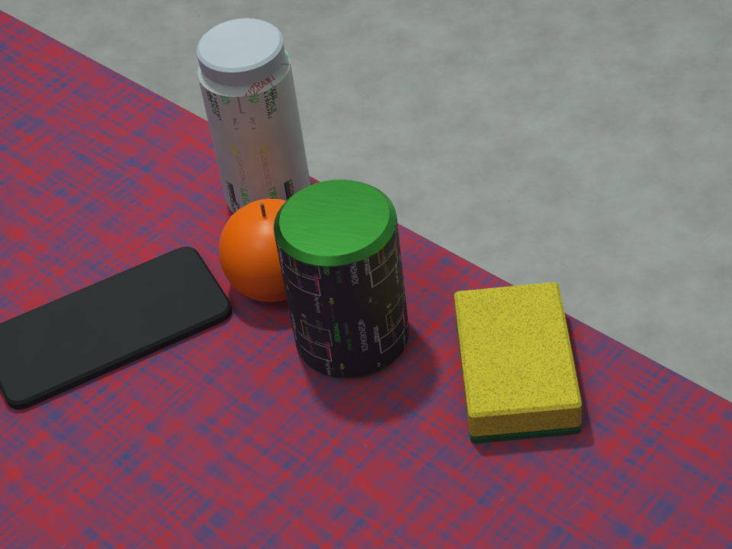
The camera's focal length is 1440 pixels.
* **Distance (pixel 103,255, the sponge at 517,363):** 318 mm
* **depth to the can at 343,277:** 841 mm
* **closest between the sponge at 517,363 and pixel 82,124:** the sponge at 517,363
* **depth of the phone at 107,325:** 952 mm
